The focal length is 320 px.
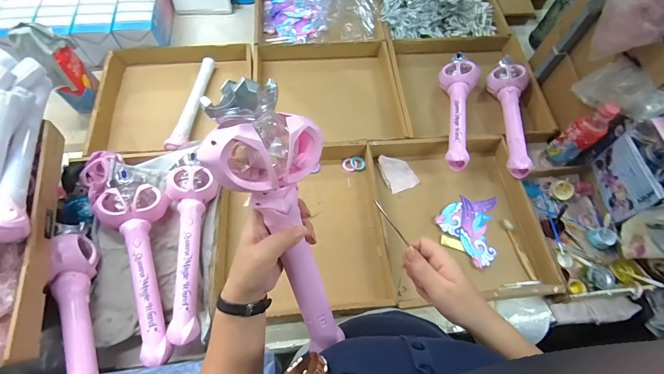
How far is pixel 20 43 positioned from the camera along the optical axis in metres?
0.654

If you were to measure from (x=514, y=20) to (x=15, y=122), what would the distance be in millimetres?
1312

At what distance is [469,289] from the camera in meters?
0.343

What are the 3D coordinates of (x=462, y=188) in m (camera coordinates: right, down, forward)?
(0.317, 0.003, 0.767)

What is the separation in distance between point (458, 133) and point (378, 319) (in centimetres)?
47.5

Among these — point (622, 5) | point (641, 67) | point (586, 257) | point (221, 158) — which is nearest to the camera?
point (221, 158)

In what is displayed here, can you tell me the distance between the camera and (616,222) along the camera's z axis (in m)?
0.724

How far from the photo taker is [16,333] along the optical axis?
42.6 cm

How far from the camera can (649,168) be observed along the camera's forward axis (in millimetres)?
622

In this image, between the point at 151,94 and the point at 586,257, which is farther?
the point at 151,94

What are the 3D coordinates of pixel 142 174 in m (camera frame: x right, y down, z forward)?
(-0.414, -0.027, 0.689)

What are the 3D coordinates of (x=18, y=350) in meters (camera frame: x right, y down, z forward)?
(-0.424, 0.222, 0.428)

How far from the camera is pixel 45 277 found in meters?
0.497

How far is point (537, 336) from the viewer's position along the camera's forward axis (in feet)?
2.135

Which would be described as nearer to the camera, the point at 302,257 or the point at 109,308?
the point at 302,257

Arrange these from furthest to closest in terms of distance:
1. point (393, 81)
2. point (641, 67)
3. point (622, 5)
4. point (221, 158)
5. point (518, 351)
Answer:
point (393, 81) → point (641, 67) → point (622, 5) → point (518, 351) → point (221, 158)

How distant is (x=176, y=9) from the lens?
0.974m

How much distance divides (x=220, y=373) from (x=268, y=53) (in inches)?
32.00

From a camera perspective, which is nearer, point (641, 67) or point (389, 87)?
point (641, 67)

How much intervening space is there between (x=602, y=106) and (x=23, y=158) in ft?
3.489

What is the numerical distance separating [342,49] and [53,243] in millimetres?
793

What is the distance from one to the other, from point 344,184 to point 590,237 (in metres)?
0.585

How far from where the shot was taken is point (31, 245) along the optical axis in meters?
0.467
